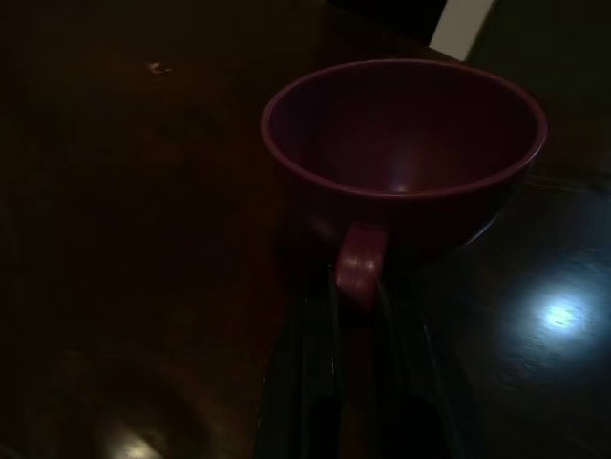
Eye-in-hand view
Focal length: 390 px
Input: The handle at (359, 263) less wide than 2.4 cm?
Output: yes
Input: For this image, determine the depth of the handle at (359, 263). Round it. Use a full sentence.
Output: Judging by eye, the handle at (359, 263) is 11 cm from the camera.
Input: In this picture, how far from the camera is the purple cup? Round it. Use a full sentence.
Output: Seen from the camera, the purple cup lies at a depth of 20 cm.
